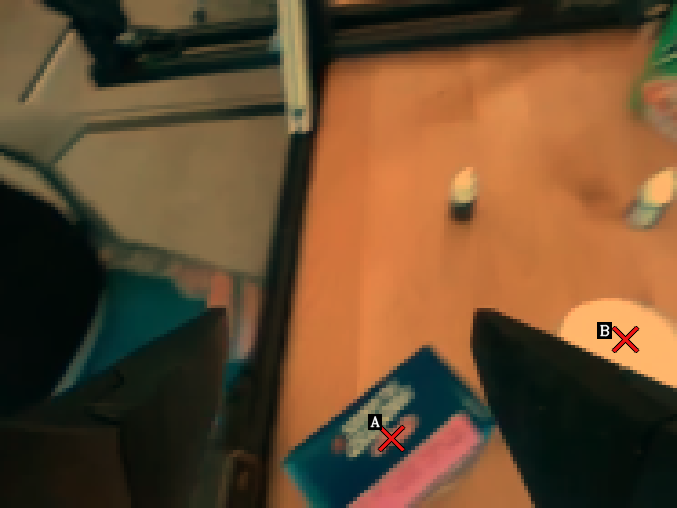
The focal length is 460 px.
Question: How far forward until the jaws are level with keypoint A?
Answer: 3.6 cm along the approach axis.

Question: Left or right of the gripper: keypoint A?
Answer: It's right for keypoint A.

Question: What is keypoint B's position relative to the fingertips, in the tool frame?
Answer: 11.6 cm right, 4.2 cm down and 6.4 cm forward to get there.

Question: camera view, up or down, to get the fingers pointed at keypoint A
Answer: That's a move down.

